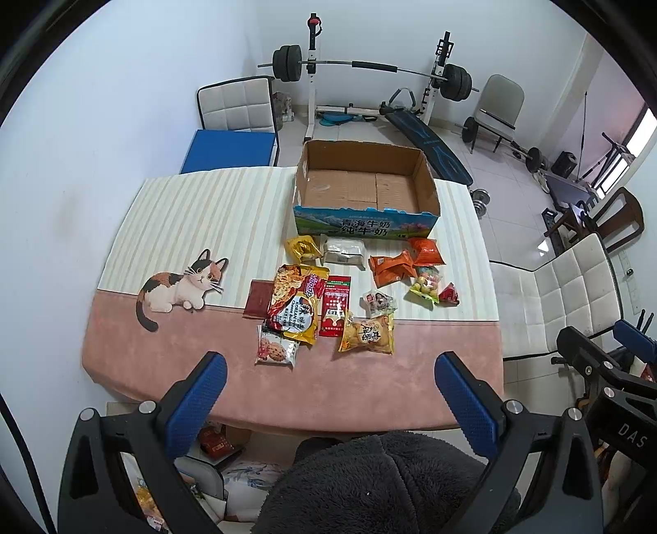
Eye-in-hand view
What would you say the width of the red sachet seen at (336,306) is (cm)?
6.0 centimeters
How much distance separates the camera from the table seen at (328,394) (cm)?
48.7 centimeters
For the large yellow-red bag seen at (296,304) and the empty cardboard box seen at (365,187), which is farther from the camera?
The empty cardboard box
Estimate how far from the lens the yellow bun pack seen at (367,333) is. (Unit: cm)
50.6 centimeters
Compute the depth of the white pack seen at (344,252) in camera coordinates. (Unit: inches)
23.5 inches
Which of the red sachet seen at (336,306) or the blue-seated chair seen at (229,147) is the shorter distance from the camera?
The red sachet
